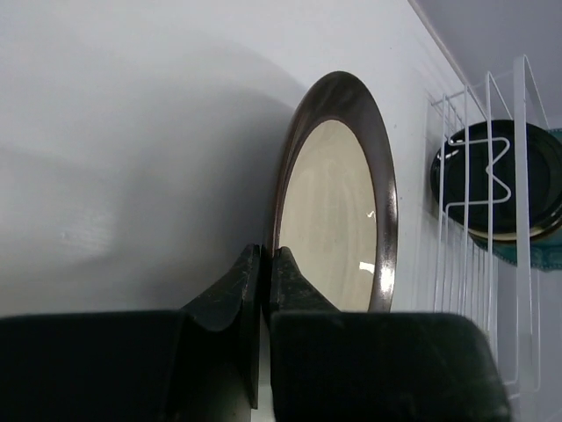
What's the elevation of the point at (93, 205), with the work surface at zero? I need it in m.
0.000

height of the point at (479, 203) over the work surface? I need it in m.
0.064

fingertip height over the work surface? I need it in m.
0.064

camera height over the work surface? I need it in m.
0.172

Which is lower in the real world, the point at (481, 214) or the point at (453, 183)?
point at (453, 183)

